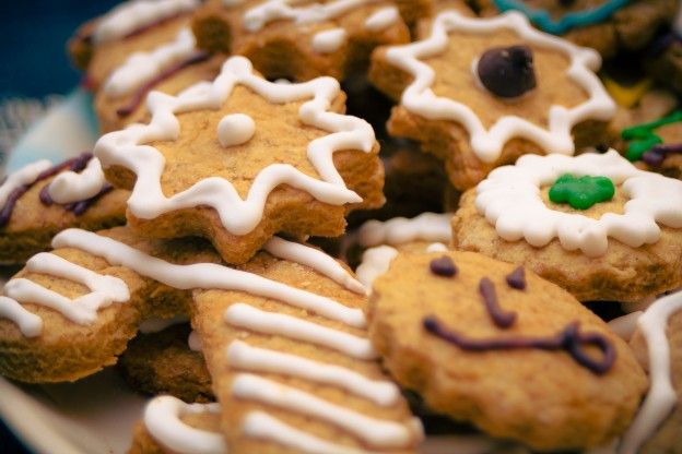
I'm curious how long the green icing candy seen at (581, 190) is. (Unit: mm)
15 millimeters
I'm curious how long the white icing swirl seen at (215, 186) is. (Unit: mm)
63 millimeters
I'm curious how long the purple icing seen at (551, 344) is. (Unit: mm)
38 millimeters
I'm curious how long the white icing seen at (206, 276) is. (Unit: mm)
72 millimeters
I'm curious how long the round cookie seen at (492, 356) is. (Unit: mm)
56 millimeters
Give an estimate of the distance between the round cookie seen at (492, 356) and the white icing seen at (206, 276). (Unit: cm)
7.0 centimeters
